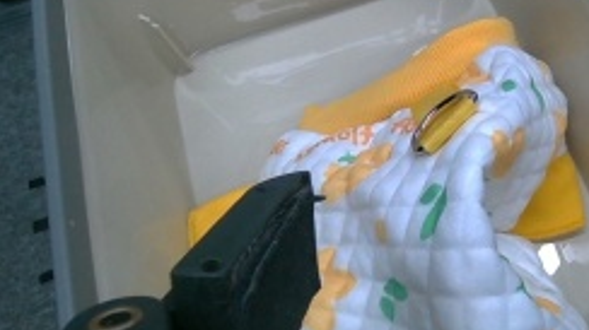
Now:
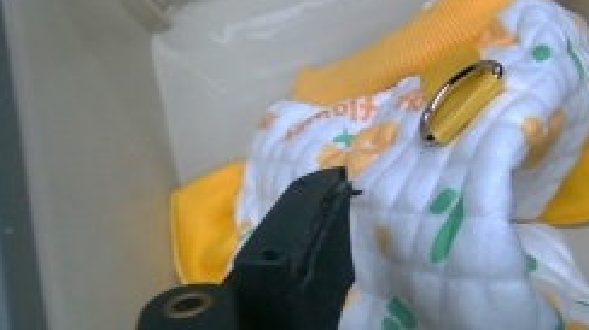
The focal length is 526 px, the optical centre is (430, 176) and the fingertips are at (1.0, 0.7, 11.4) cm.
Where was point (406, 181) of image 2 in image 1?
[401, 183]
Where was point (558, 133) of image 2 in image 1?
[522, 148]
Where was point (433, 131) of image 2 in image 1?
[422, 143]
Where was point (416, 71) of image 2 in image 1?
[407, 104]
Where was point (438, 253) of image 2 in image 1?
[426, 232]
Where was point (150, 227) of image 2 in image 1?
[173, 238]
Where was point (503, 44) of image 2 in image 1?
[478, 81]
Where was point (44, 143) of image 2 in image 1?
[96, 159]
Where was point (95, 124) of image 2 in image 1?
[132, 147]
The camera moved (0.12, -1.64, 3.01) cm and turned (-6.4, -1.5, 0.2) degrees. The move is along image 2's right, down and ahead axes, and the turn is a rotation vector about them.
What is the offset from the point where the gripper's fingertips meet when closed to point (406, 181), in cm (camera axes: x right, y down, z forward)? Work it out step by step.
Match in image 1: (401, 183)
Lens distortion: small
Without the rotation = (401, 183) rotated by (6.4, 1.5, -0.2) degrees = (415, 124)
Disparity in y = 124 - 181 = -57 px
Pixels from centre = 124 - 176 = -52 px
Depth = (focal length · move down - pixels from centre · move ahead) / disparity = (526 · (-1.64) - (-52) · 3.01) / (-57) = (-862.64 - (-156.52)) / (-57) = -706.12 / (-57) = 12.4 cm
Right of the camera = (x - centre x) · depth / focal length = (406 - 430) · 12.4 / 526 = -0.6 cm
Down from the camera = (y - centre y) · depth / focal length = (181 - 176) · 12.4 / 526 = 0.1 cm
From the fingertips = (right, down, depth) - fingertips = (-0.6, 0.1, 12.4) - (1.0, 0.7, 11.4) = (-1.6, -0.6, 1.0) cm
Would the fingertips close on that exact spot? maybe
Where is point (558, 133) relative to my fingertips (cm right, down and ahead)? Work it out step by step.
Match in image 1: (522, 148)
Lens distortion: small
Without the rotation = (522, 148) rotated by (6.4, 1.5, -0.2) degrees = (537, 88)
Disparity in y = 88 - 133 = -45 px
Pixels from centre = 88 - 176 = -88 px
Depth = (focal length · move down - pixels from centre · move ahead) / disparity = (526 · (-1.64) - (-88) · 3.01) / (-45) = (-862.64 - (-264.88)) / (-45) = -597.76 / (-45) = 13.3 cm
Right of the camera = (x - centre x) · depth / focal length = (558 - 430) · 13.3 / 526 = 3.2 cm
Down from the camera = (y - centre y) · depth / focal length = (133 - 176) · 13.3 / 526 = -1.1 cm
From the fingertips = (right, down, depth) - fingertips = (3.2, -1.1, 13.3) - (1.0, 0.7, 11.4) = (2.2, -1.8, 1.9) cm
Would the fingertips close on that exact spot? no
